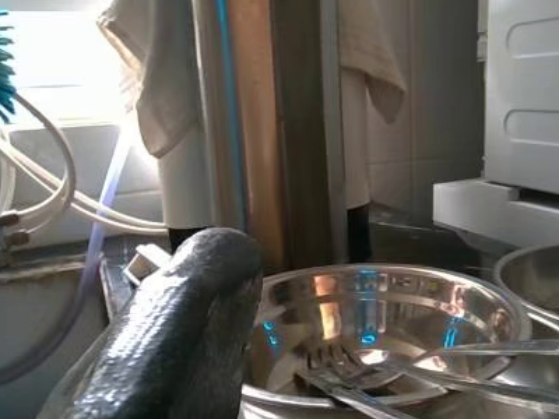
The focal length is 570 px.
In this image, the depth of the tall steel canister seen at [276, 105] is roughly 40.7 cm.
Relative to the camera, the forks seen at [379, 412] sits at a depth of 17.8 cm.
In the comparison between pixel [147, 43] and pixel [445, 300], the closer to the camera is pixel [445, 300].
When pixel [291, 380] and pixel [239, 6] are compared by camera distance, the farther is pixel [239, 6].
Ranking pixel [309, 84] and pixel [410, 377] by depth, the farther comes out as pixel [309, 84].
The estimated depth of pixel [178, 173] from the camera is 49.7 cm.
